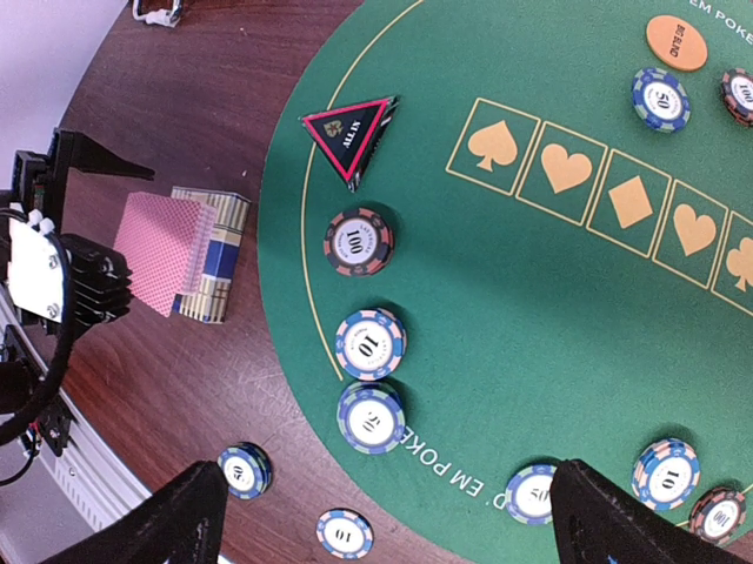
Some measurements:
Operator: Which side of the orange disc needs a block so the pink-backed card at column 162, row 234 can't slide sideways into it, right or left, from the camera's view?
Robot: Left
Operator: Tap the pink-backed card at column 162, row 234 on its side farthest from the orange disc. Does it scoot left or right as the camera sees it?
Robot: Right
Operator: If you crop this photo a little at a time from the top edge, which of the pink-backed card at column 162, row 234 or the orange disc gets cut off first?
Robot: The orange disc
